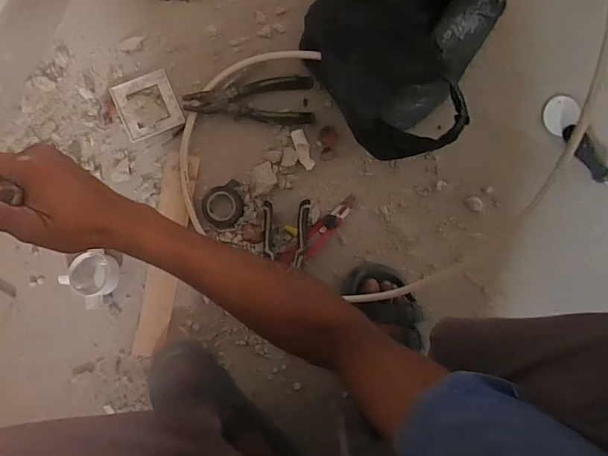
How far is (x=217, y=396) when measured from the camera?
64.7cm

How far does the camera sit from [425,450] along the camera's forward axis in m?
0.290

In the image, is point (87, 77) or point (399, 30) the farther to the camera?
point (87, 77)

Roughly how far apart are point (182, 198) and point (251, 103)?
0.178m

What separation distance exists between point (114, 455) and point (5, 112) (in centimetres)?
51.9

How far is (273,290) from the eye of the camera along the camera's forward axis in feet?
1.303

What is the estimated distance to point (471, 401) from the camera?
0.975 feet

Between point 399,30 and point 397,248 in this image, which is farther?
point 397,248

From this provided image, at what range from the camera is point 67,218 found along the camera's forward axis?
1.101 feet

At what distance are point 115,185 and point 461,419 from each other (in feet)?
1.829

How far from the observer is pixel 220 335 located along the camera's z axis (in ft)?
2.125

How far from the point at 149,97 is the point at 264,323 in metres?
0.408

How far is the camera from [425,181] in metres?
0.660

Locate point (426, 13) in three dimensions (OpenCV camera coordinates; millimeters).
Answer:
(135, -237, 464)

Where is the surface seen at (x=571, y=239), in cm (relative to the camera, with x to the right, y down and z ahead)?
(48.5, 2.1, 76.0)

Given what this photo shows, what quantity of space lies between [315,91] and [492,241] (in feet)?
1.170

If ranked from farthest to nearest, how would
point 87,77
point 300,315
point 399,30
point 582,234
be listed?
point 582,234
point 87,77
point 399,30
point 300,315

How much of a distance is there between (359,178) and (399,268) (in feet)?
0.512

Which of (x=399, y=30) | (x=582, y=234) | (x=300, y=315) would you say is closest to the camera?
(x=300, y=315)

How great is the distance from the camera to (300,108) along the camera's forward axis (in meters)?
0.647

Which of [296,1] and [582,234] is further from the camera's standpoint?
[582,234]

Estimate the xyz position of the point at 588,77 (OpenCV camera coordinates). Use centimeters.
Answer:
(30.7, -16.3, 45.4)

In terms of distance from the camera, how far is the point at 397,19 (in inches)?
19.16
